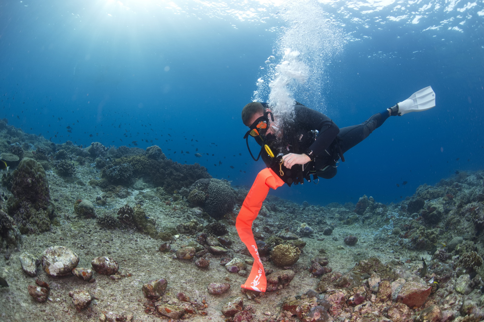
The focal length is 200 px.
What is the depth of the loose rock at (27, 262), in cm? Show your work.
Edge pixels: (28, 252), (28, 275)
Real size ≈ 32.0 cm
Size in the image = 275 - 252 = 23 px
Depth = focal length × real size / size in the image = 200 × 32.0 / 23 = 278.3 cm
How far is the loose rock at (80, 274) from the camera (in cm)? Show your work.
Edge pixels: (72, 269), (92, 276)
Real size ≈ 32.1 cm
Size in the image = √((92 - 72)² + (276 - 269)²) = 21 px
Depth = focal length × real size / size in the image = 200 × 32.1 / 21 = 305.7 cm
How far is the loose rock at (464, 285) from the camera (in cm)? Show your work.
Edge pixels: (463, 274), (463, 294)
Real size ≈ 24.7 cm
Size in the image = 294 - 274 = 20 px
Depth = focal length × real size / size in the image = 200 × 24.7 / 20 = 247.0 cm
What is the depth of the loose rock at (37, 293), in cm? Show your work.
Edge pixels: (28, 292), (48, 292)
Real size ≈ 24.7 cm
Size in the image = 48 - 28 = 20 px
Depth = focal length × real size / size in the image = 200 × 24.7 / 20 = 247.0 cm
